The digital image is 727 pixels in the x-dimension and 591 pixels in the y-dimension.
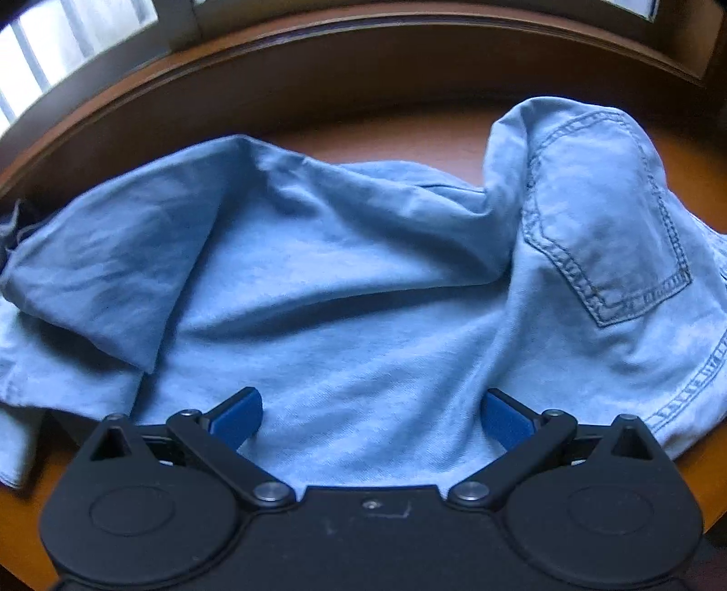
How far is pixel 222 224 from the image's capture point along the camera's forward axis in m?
0.190

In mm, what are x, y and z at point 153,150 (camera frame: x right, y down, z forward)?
(-222, -160, 261)

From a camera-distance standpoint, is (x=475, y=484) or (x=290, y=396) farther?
(x=290, y=396)

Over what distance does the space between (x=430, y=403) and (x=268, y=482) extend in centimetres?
10.1

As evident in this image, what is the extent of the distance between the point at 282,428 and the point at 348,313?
0.067 metres

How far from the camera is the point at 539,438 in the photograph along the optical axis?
0.265 feet

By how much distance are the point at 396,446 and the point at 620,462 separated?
0.103 metres

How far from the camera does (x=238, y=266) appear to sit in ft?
0.598

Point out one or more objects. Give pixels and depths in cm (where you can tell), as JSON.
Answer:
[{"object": "stitched back pocket", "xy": [604, 227]}, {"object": "frayed hem", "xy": [14, 218]}, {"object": "brown wooden table", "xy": [409, 132], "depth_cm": 25.3}]

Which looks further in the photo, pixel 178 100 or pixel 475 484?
pixel 178 100

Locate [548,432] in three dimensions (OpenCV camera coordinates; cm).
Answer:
(5.0, 3.5, 8.3)

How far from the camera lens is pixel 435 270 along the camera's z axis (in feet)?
0.539

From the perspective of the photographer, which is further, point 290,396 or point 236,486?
point 290,396

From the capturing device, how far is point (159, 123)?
24.0cm

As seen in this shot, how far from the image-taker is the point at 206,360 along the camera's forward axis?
0.559ft

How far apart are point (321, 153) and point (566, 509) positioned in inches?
10.58

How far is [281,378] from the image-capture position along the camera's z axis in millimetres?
164

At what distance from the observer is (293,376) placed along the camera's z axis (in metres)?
0.164
